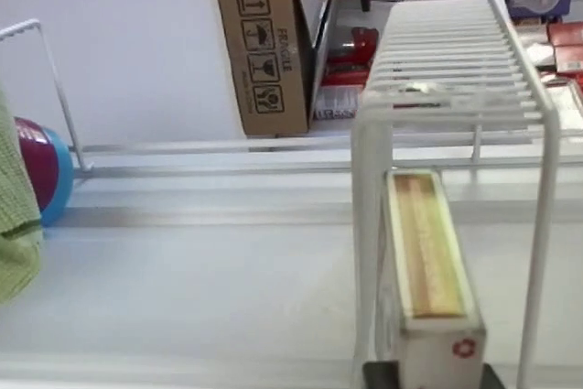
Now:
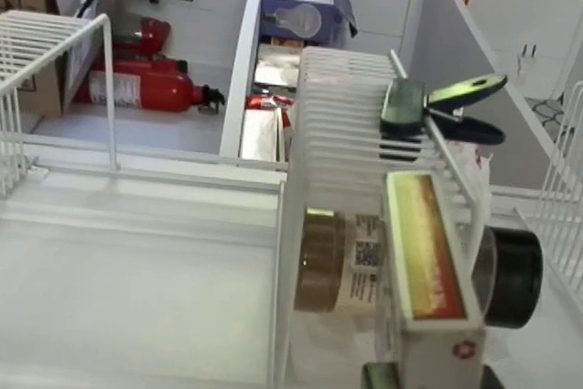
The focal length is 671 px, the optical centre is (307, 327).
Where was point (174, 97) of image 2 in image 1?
hidden
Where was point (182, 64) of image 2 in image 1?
hidden
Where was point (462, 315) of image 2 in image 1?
moved
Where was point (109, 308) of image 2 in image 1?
[554, 298]
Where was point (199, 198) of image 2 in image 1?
[571, 176]
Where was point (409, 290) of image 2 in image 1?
moved
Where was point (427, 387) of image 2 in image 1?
moved
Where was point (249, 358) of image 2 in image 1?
out of view
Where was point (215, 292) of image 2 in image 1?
out of view
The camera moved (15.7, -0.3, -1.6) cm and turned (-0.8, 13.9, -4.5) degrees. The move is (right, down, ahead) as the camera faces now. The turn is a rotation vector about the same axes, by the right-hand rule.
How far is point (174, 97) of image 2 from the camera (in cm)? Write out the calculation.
Same point in image 1: hidden, so can't triangulate
Depth by eye ≈ 142.2 cm
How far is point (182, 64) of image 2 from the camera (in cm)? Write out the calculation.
Same point in image 1: hidden, so can't triangulate
Depth by eye ≈ 149.9 cm
